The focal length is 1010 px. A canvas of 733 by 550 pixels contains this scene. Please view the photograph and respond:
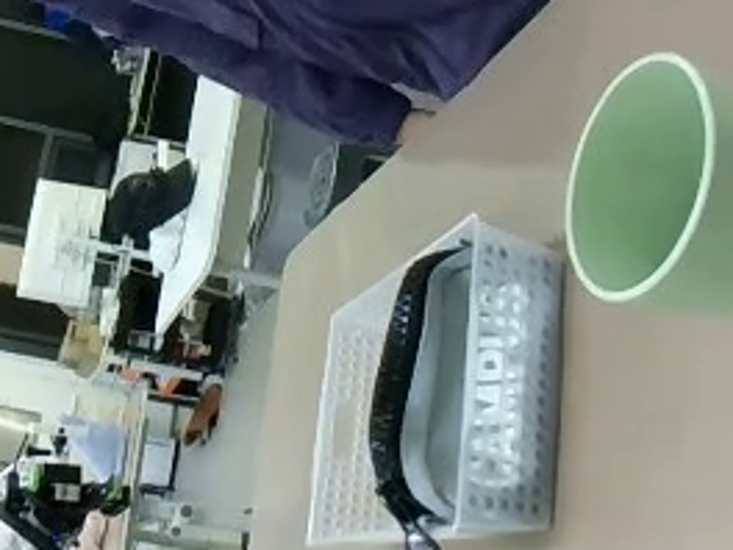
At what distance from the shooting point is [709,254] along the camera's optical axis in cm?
30.3

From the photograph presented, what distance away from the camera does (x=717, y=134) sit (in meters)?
0.293

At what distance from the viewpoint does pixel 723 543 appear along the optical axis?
0.528m

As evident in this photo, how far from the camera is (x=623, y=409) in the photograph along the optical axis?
2.118ft

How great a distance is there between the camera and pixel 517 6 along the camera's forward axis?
0.879m

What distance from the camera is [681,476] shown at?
577 mm

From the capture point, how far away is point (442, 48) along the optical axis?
3.030 ft

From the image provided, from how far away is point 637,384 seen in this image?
0.638 meters

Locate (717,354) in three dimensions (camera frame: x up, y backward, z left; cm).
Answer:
(-4.4, -56.0, -20.3)

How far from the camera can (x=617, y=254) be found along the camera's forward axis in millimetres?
359
